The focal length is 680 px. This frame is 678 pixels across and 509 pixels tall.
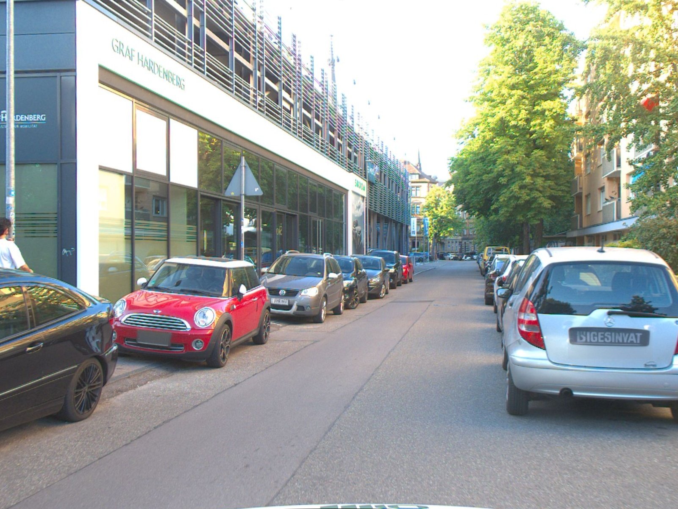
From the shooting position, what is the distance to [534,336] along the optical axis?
637cm

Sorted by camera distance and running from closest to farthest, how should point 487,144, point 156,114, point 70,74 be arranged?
1. point 70,74
2. point 156,114
3. point 487,144

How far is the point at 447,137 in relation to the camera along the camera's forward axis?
5011cm

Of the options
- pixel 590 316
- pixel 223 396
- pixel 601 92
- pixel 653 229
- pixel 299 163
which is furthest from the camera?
pixel 299 163

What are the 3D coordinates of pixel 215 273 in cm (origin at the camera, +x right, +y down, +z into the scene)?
(-190, 28, 1057)

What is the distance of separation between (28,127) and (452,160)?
38.8m

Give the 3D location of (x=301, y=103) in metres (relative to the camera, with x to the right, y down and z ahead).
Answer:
(-1.81, -7.02, 33.38)

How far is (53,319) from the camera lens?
6496 mm

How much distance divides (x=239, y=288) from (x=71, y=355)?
4.33 m

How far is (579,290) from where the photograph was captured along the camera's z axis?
21.4ft

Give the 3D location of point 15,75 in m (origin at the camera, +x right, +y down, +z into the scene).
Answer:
(-5.91, -3.11, 12.48)

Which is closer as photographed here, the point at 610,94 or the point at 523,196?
the point at 610,94

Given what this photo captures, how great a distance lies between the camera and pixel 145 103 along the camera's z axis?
48.6ft

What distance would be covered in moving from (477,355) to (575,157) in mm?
46799

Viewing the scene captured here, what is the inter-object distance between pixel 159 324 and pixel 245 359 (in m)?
1.59

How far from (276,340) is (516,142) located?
33769mm

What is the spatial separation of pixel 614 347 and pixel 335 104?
102 feet

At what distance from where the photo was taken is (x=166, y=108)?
1582 cm

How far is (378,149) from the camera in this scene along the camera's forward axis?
51863 millimetres

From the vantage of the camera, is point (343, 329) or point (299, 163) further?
point (299, 163)

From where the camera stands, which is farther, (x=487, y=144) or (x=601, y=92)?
(x=487, y=144)

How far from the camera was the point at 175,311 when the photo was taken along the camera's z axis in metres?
9.38

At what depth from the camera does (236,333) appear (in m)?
10.4
